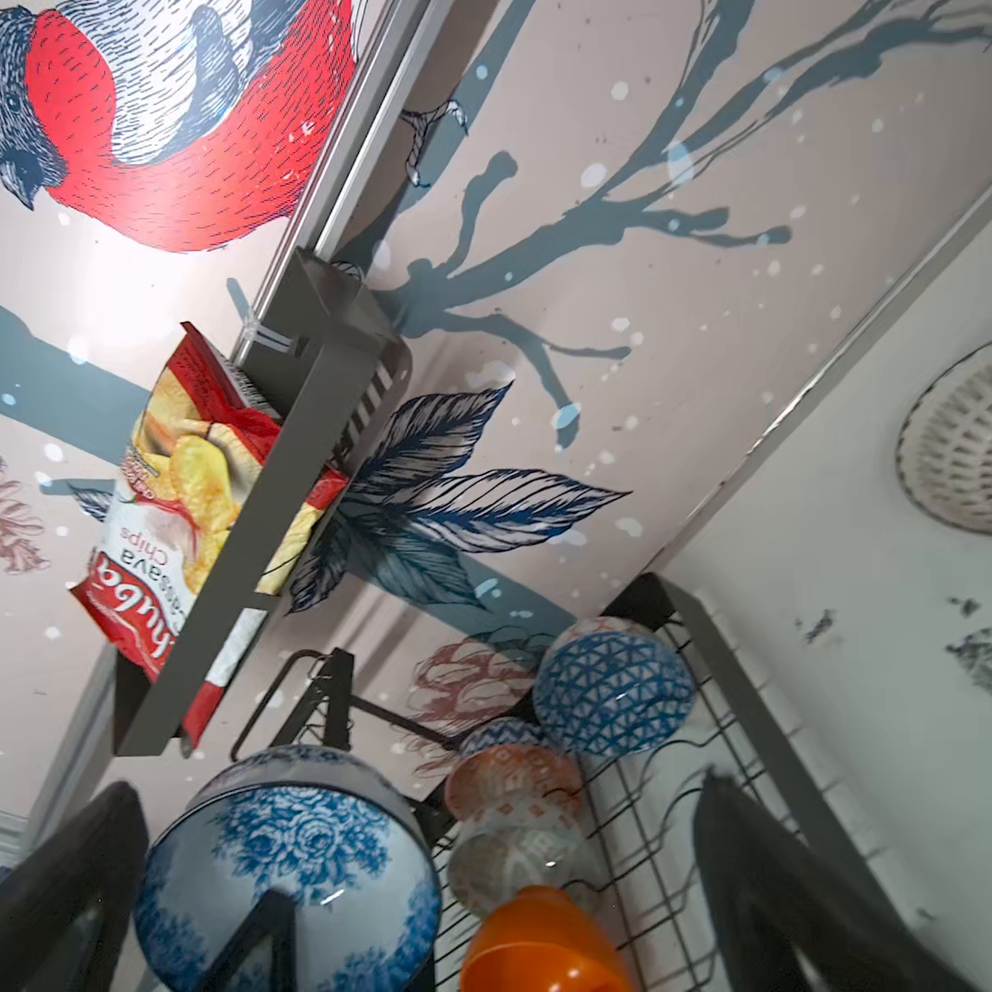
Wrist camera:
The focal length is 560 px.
Q: Should the camera swing left or right to carry the blue-white floral bowl at (298, 824) away from the centre of the view?
A: right
Q: Turning the camera which way, right or left, would fail to move the blue-white floral bowl at (298, 824) toward the centre of the frame?
A: right
